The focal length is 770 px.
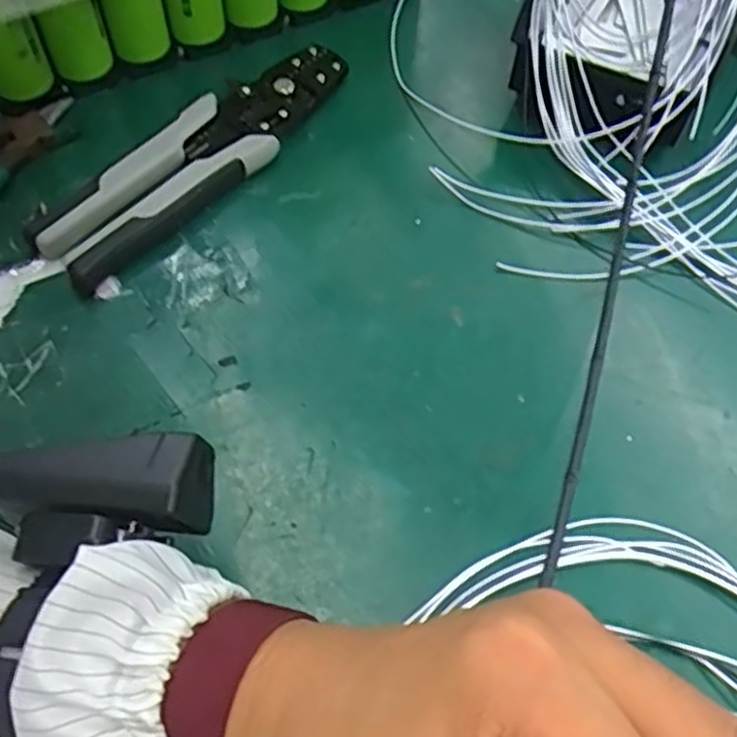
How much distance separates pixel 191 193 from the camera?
1.299 ft

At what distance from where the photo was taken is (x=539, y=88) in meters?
0.404

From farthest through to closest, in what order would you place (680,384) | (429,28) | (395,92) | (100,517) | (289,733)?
(429,28) → (395,92) → (680,384) → (100,517) → (289,733)

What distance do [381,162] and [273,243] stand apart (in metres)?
0.081

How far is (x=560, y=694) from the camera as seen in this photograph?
160 millimetres

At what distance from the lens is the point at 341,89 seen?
0.457 metres

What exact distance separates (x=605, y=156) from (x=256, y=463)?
242 millimetres

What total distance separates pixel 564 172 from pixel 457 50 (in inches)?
8.35

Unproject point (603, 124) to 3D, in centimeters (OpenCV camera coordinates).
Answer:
(12.3, -12.7, 40.4)

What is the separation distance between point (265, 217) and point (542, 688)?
11.70 inches

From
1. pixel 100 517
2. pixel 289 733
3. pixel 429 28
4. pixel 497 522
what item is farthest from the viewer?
pixel 429 28

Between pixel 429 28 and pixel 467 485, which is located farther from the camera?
pixel 429 28

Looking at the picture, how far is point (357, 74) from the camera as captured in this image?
1.517 feet

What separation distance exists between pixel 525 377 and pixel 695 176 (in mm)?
147

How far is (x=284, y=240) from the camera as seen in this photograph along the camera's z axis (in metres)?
0.401

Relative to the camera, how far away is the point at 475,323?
37.7 centimetres

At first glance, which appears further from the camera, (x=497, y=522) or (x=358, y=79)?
(x=358, y=79)

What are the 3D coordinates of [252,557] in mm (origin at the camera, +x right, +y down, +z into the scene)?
(-48, 77, 317)

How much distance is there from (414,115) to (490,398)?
19.0 centimetres

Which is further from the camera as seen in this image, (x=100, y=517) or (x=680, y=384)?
(x=680, y=384)

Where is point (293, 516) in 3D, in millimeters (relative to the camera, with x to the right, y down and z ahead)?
(-32, 62, 326)

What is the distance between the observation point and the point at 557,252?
0.403m

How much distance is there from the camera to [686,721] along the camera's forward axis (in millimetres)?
161
